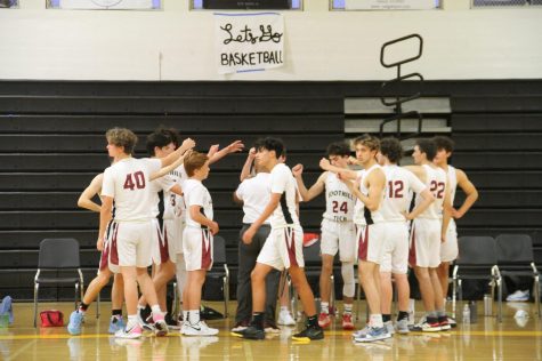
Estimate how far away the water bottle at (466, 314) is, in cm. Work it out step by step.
Edge pixels: (466, 303), (466, 323)
Actual size across the view: about 22.8 cm
Size in the image = 323 - 303 = 20 px
Focal length: about 1590 px
Distance = focal length * actual size / size in the image = 1590 * 22.8 / 20 = 1812.6 cm
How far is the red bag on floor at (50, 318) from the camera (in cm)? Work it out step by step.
Edge pixels: (39, 318), (63, 318)
Actual size across the view: about 25.9 cm
Size in the image = 63 - 39 = 24 px
Distance = focal length * actual size / size in the image = 1590 * 25.9 / 24 = 1715.9 cm
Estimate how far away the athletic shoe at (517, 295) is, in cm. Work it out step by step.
Edge pixels: (506, 298), (529, 297)
Actual size across the view: about 31.6 cm
Size in the image = sqrt((529 - 506)^2 + (298 - 297)^2) = 23 px
Distance = focal length * actual size / size in the image = 1590 * 31.6 / 23 = 2184.5 cm
